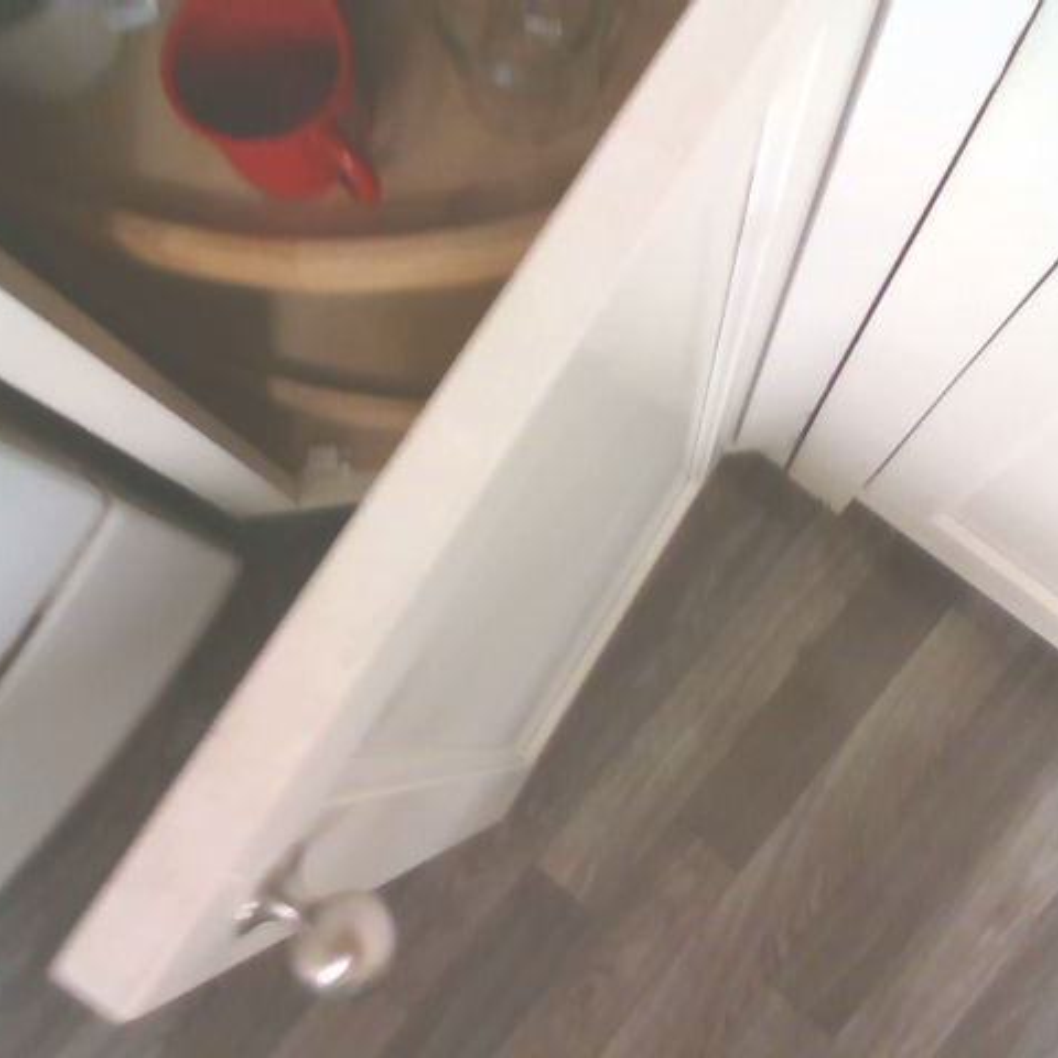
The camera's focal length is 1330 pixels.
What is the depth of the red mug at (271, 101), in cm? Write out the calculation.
True span ≈ 8.4 cm
Edges: (170, 101), (347, 101)
Span in pixels = 347 - 170 = 177 px
Depth = focal length · true span / span in pixels = 1330 · 8.4 / 177 = 63.1 cm
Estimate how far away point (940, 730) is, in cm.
105.1
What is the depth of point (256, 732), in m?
0.276
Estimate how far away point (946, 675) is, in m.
1.057
